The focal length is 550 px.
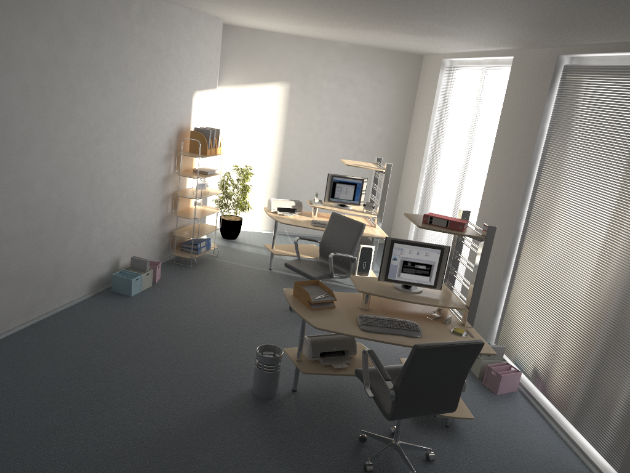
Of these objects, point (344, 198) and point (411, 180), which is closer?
point (344, 198)

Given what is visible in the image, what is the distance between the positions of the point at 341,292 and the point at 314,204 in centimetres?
251

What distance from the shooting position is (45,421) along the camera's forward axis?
3664mm

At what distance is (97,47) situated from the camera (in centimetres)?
496

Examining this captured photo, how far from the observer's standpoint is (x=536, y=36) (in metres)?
4.31

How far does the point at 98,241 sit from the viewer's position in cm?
555

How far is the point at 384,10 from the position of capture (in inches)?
162

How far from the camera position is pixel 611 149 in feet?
13.7

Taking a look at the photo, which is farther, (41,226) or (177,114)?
(177,114)

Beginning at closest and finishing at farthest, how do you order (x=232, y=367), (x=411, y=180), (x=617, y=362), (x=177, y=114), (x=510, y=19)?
1. (x=510, y=19)
2. (x=617, y=362)
3. (x=232, y=367)
4. (x=177, y=114)
5. (x=411, y=180)

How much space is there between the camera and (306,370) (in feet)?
13.8

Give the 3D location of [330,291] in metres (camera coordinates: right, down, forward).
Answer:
(0.13, 0.44, 4.36)

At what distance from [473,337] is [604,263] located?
1147 millimetres

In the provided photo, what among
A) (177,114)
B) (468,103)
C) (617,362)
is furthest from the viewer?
(468,103)

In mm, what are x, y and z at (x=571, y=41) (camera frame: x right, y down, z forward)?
(2044, -1550, 4342)

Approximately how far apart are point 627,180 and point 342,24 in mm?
3045

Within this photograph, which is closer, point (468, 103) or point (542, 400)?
point (542, 400)

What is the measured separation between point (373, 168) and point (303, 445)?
382cm

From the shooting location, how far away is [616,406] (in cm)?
390

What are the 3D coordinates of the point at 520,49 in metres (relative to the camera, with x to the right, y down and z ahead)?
(2.06, -1.88, 5.49)

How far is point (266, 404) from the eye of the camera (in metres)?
4.20

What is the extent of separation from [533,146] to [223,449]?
12.4 ft

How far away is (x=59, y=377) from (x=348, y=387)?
2280mm
